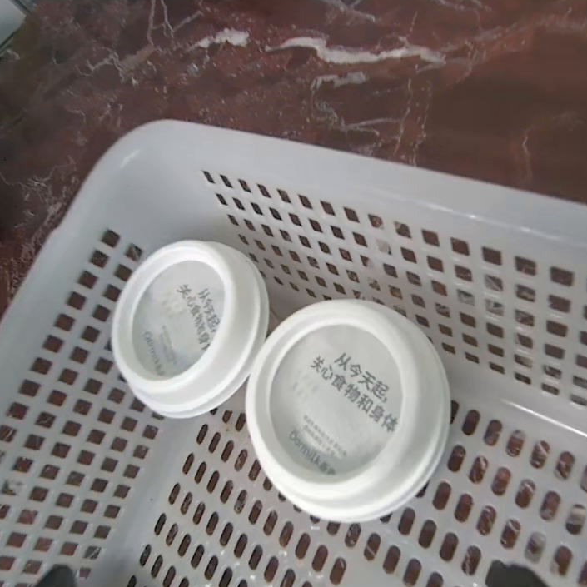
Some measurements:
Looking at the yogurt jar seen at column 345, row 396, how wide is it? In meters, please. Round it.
0.07
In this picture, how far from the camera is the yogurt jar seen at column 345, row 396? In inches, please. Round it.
8
